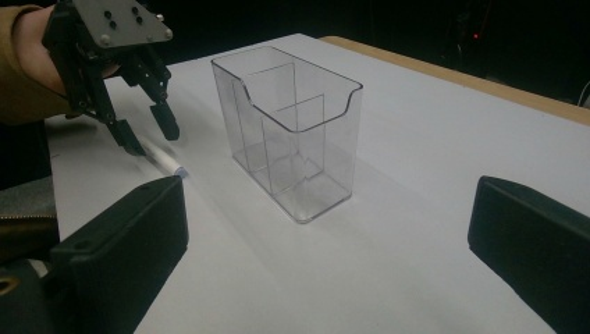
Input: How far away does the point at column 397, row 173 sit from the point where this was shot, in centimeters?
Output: The point at column 397, row 173 sits 29.3 centimeters from the camera.
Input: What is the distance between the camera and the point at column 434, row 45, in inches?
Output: In this image, the depth of the point at column 434, row 45 is roughly 69.4 inches.
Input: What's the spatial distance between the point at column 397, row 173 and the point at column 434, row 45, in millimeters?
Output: The segment joining the point at column 397, row 173 and the point at column 434, row 45 has a length of 1790 millimeters.
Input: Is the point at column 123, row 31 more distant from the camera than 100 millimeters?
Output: Yes
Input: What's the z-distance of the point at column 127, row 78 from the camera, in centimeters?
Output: The point at column 127, row 78 appears at a camera distance of 31.1 centimeters.
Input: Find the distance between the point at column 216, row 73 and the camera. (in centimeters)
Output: In camera coordinates, the point at column 216, row 73 has a depth of 25.7 centimeters.
